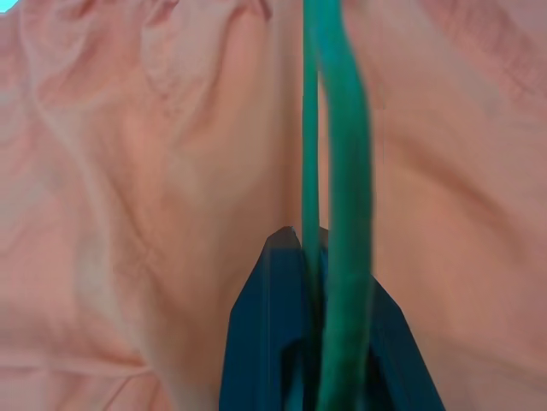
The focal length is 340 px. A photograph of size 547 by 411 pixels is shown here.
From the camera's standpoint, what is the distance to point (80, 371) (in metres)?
0.143

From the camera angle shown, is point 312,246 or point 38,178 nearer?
point 312,246

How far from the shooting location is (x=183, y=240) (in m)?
0.152

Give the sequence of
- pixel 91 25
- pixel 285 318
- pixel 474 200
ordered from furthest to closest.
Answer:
1. pixel 91 25
2. pixel 474 200
3. pixel 285 318

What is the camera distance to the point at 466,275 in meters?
0.137

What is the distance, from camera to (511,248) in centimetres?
13.6

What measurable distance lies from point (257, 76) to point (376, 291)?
0.139m

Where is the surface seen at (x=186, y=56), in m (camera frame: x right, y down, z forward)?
(-0.048, -0.084, 0.186)

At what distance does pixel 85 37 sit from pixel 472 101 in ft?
0.727

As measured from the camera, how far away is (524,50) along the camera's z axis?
165 millimetres

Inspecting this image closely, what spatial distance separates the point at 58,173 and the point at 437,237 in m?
0.193

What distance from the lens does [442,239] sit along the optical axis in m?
0.142

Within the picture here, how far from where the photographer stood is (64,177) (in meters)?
0.180

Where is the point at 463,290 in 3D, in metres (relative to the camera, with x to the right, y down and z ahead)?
(0.077, 0.033, 0.136)

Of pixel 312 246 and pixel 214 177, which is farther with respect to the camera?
pixel 214 177

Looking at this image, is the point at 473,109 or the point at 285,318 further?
the point at 473,109

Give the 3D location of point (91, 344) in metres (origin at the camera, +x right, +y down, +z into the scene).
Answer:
(-0.078, 0.059, 0.144)

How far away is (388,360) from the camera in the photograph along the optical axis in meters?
0.061

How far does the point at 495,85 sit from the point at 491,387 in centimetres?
13.5

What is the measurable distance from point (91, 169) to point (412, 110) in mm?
154

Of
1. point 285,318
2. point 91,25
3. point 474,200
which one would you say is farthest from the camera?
point 91,25

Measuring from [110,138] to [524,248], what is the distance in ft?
0.657

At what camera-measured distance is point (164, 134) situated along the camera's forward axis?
0.579 ft
